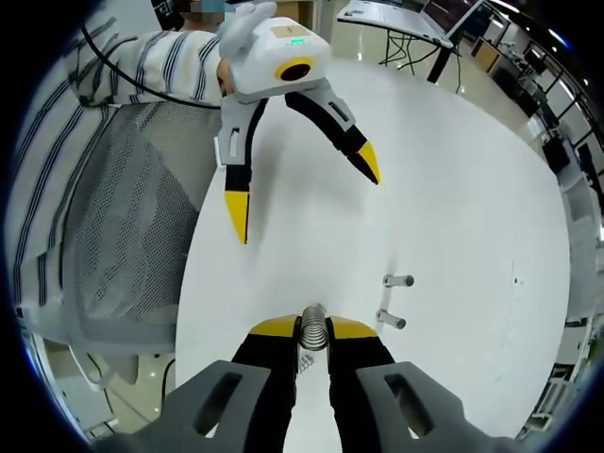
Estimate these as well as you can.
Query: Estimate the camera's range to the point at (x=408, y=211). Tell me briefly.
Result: Roughly 25.9cm.
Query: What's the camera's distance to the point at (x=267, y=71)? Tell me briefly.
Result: About 10.1cm.
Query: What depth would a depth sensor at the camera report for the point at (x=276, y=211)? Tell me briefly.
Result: Roughly 25.7cm.
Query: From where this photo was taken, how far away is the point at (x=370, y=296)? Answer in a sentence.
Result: The camera is 23.1cm from the point at (x=370, y=296).
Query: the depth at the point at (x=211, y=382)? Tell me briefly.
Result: Somewhere near 4.4cm.
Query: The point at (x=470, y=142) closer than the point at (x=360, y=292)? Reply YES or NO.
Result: NO
